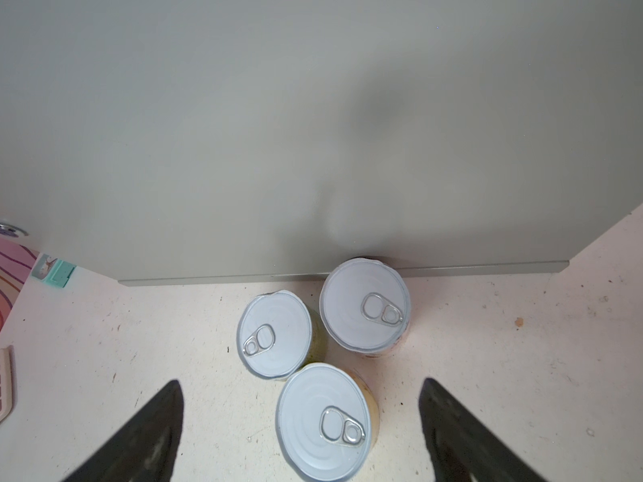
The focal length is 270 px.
Please tell me whether the point at (531, 203) or the point at (279, 85) is farther from the camera.
The point at (531, 203)
Where along the depth axis is the point at (84, 305), counting from the camera, in cm?
Approx. 40.8 cm
Which is at less depth: the point at (7, 219) or the point at (370, 105)?
The point at (370, 105)
Depth to the point at (395, 338), please. I need it in cm.
Approx. 21.6 cm
what is distance between the point at (279, 85) and the point at (7, 219)
I need it in cm.
Approx. 29.4 cm
Is the point at (325, 322) at less than 40 cm from the camera? Yes or no?
Yes
Estimate how far the point at (531, 203) lies from the point at (395, 338) in the physical scene. I need it in cm.
Approx. 12.2 cm
